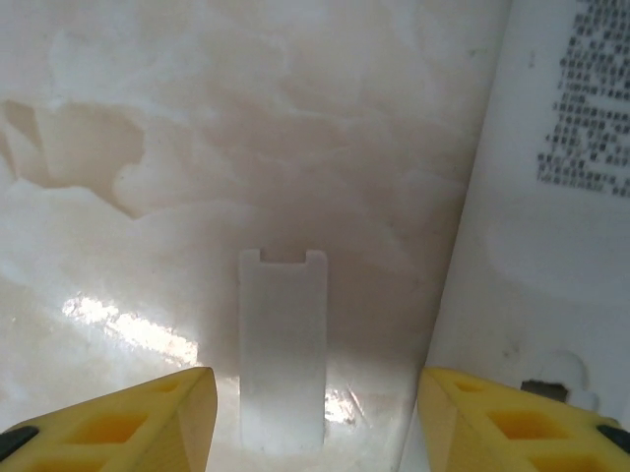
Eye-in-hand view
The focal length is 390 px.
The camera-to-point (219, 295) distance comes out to 110 millimetres.
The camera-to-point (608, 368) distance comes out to 91 millimetres.
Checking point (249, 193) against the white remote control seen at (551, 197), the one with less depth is the white remote control seen at (551, 197).
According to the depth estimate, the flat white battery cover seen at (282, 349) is 112 millimetres from the camera.
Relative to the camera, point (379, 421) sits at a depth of 115 millimetres.
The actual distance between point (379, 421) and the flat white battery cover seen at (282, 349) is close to 37 millimetres.
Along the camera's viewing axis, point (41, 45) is 101 millimetres out.
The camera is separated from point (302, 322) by 111 millimetres.
